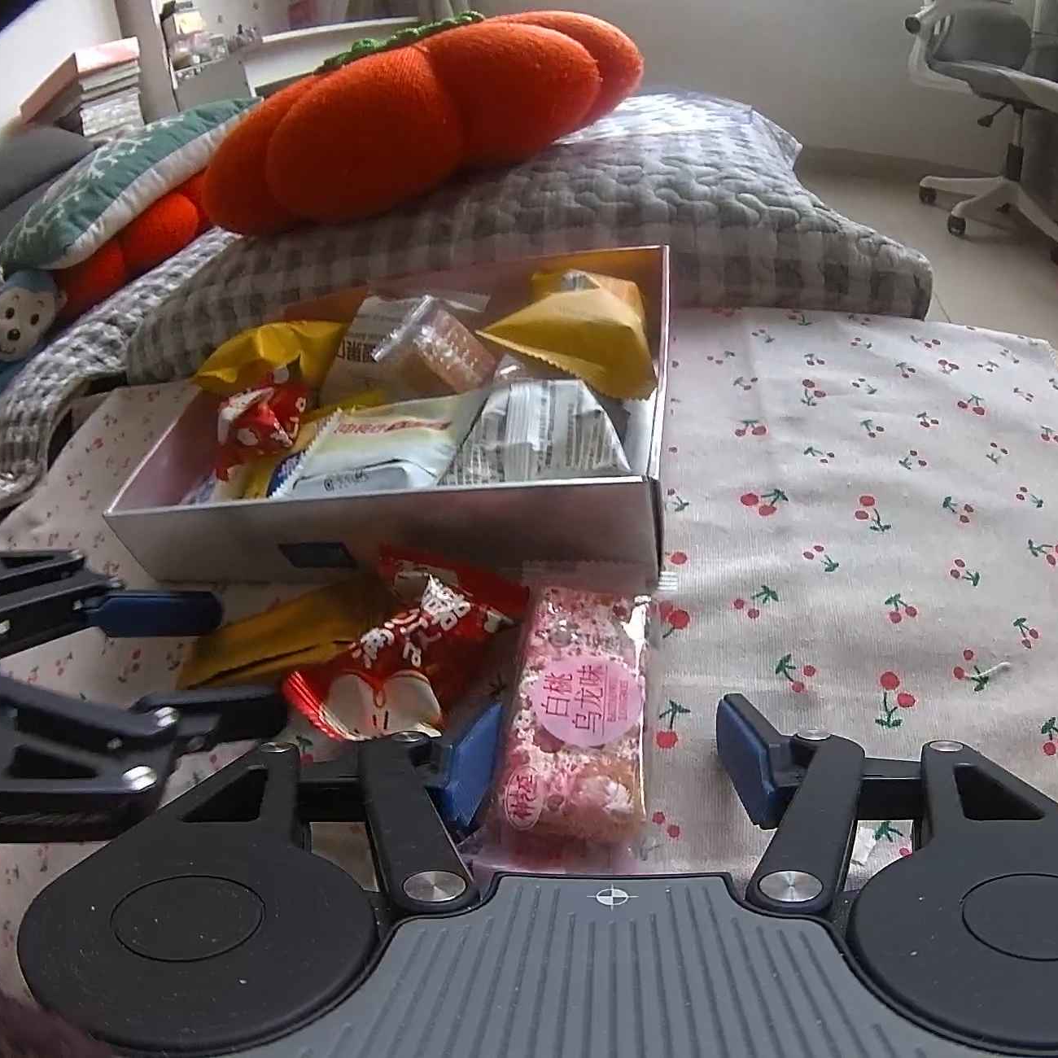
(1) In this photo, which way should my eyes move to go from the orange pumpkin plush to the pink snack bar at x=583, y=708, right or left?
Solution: right
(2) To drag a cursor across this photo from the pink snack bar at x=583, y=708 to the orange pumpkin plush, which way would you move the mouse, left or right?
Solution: left
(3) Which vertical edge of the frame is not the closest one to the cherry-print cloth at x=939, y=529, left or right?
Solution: left
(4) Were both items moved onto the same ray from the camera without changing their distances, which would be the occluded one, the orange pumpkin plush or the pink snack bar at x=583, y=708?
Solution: the orange pumpkin plush
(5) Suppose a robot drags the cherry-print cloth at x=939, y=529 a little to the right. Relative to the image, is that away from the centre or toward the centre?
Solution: away from the centre
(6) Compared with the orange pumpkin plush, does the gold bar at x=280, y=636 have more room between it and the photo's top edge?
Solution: yes
